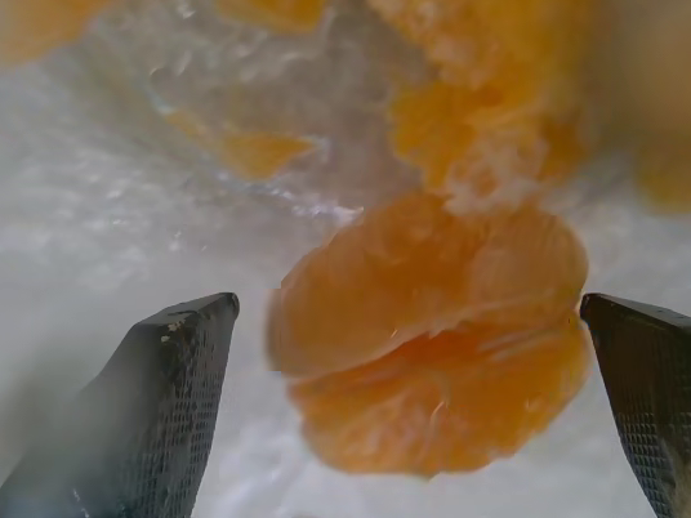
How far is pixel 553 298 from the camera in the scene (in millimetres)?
87

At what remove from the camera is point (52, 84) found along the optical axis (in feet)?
0.304

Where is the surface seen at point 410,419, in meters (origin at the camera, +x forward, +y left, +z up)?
(0.090, -0.012, -0.029)

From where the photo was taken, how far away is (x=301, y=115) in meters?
0.093

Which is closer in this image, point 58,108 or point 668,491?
point 668,491

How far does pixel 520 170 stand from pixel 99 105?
0.075m

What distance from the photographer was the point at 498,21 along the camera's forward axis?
6.3 cm

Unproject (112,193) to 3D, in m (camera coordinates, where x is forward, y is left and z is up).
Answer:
(0.110, 0.049, 0.014)

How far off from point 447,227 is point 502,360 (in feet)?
0.085

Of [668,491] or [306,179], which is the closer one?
[668,491]

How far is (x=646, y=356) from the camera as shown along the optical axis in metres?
0.077

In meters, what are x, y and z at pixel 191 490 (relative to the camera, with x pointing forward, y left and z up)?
(0.078, 0.024, -0.036)

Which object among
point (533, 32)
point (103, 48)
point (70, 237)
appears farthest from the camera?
point (70, 237)

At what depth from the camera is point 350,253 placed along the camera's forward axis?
0.088 meters

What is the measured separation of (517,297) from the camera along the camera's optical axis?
85 mm

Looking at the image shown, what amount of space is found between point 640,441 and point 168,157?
9.9cm

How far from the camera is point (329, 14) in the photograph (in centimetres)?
7.9

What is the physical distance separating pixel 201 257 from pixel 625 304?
0.090 metres

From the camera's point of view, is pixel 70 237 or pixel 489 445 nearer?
pixel 489 445

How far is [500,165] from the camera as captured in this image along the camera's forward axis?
0.246ft

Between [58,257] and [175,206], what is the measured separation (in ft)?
0.117

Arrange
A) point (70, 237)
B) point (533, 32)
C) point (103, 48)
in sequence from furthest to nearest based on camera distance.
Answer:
point (70, 237) > point (103, 48) > point (533, 32)

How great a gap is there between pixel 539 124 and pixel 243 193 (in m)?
0.061
